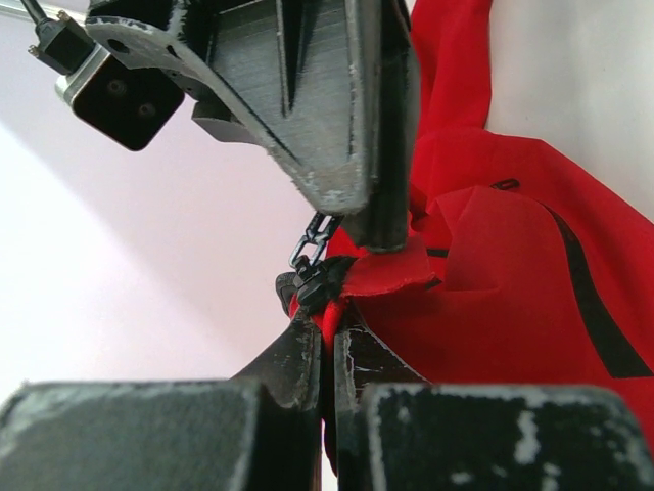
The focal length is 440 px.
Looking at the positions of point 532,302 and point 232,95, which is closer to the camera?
point 232,95

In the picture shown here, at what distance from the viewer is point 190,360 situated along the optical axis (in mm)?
799

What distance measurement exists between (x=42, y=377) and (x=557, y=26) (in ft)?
2.853

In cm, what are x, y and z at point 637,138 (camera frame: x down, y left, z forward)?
(-7.1, -20.6, 28.5)

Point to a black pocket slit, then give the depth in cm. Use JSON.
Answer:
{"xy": [596, 307], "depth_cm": 25.5}

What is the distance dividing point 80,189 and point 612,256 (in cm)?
85.6

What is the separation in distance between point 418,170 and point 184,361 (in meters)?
0.574

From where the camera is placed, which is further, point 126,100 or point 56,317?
point 56,317

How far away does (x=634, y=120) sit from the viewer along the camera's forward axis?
0.289 metres

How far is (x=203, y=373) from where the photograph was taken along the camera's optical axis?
0.799 metres

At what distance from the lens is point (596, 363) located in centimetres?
23.8

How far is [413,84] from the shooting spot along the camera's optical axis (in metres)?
0.158

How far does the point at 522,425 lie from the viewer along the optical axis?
0.032m

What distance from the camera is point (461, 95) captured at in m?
0.452

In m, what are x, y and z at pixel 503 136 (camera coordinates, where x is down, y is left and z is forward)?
(-0.092, -0.149, 0.368)

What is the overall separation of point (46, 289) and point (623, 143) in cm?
85.6

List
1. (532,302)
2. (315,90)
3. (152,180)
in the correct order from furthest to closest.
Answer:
(152,180) → (532,302) → (315,90)

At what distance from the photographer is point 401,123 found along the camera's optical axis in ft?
0.490
